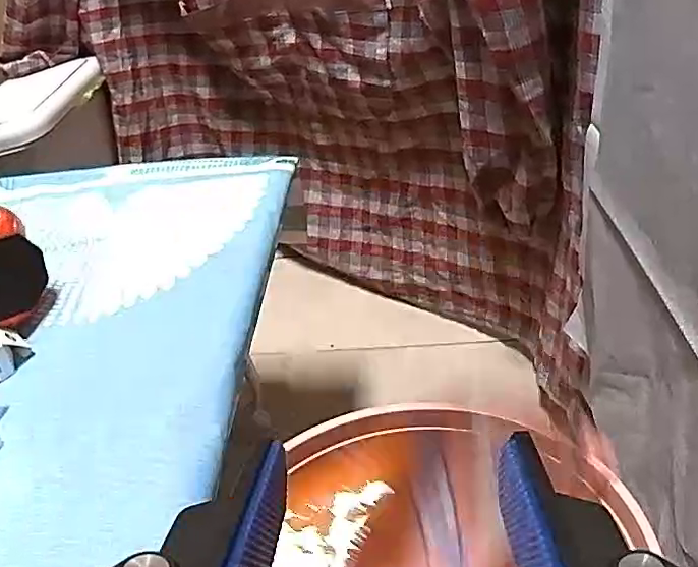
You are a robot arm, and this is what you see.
Question: Give me the depth of the orange packet at <331, 530>.
a: 65 cm
b: 36 cm
Answer: b

Question: Work out how far the surface at <67, 393> is from the camera's viewpoint.
a: 68 cm
b: 35 cm
Answer: b

Question: how far the surface at <284, 65> from the orange packet at <331, 530>
a: 215 cm
b: 56 cm
c: 109 cm
d: 424 cm
Answer: b

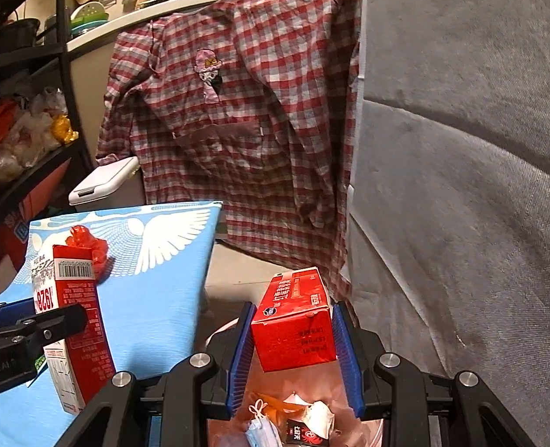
Question: Give me the depth of the surface at <438, 311>.
a: 9 cm
b: 31 cm
c: 20 cm
d: 13 cm
Answer: c

Question: Work out how far the red box at <297, 320> is from the camera's viewpoint.
a: 10 cm
b: 5 cm
Answer: a

Question: how far the surface at <257, 372> from the carton at <88, 359>
a: 33 cm
b: 69 cm
Answer: a

